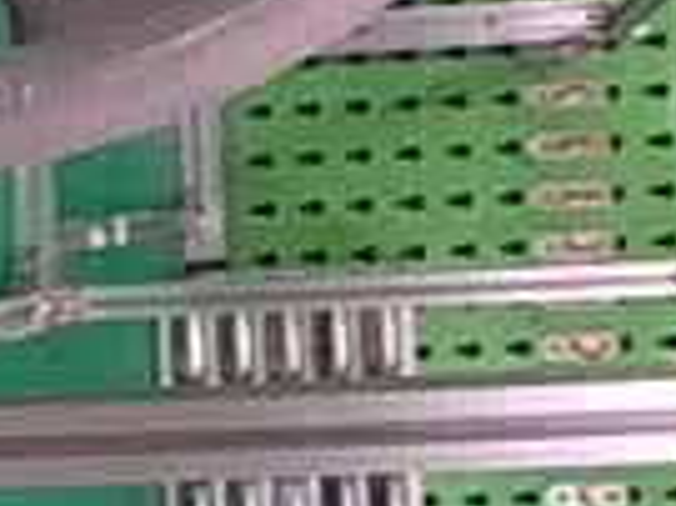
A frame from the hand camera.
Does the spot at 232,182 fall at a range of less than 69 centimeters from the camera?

No.

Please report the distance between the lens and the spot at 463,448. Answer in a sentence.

The estimated depth of the spot at 463,448 from the camera is 26.0 centimeters.

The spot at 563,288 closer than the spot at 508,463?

No.

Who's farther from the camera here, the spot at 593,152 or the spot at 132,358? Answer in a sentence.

Of the two, the spot at 593,152 and the spot at 132,358, the farther is the spot at 593,152.

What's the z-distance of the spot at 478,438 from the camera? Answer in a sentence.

The spot at 478,438 appears at a camera distance of 26.0 centimeters.

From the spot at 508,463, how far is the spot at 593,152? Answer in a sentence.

The distance of the spot at 508,463 from the spot at 593,152 is about 84.7 centimeters.

